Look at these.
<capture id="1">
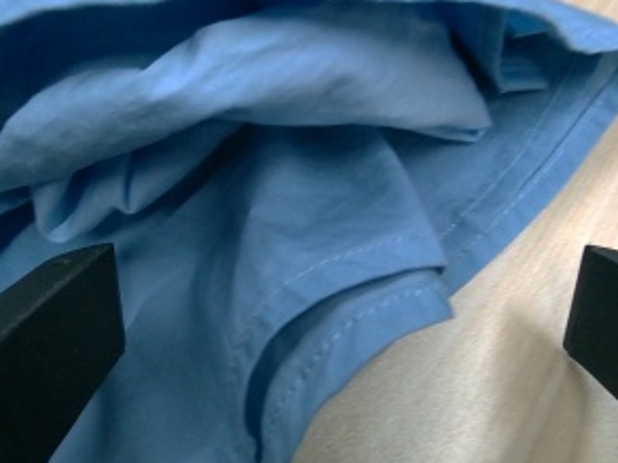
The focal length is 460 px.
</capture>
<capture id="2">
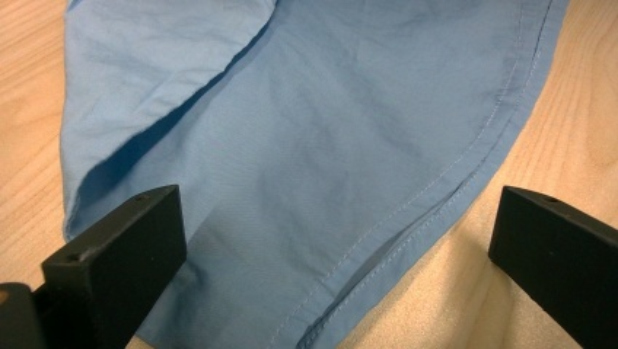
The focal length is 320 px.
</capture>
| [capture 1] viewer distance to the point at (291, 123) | 7.3 centimeters |
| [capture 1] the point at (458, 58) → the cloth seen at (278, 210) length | 5.3 centimeters |
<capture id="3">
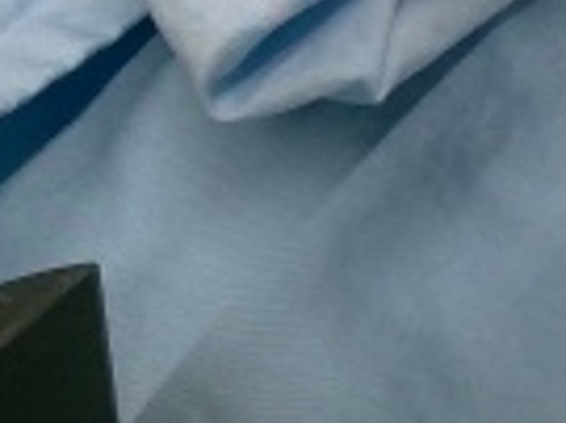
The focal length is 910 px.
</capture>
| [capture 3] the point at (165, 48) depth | 12.2 centimeters |
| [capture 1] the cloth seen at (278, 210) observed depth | 7.9 centimeters |
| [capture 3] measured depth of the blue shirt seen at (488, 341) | 9.7 centimeters |
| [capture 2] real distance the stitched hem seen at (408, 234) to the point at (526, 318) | 3.9 centimeters |
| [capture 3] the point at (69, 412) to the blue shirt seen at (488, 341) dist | 4.4 centimeters |
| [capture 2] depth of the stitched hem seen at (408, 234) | 9.6 centimeters |
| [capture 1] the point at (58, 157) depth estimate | 6.4 centimeters |
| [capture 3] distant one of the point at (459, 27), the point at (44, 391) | the point at (459, 27) |
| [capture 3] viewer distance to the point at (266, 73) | 9.4 centimeters |
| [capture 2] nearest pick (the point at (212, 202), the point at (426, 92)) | the point at (212, 202) |
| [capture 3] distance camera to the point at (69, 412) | 7.5 centimeters |
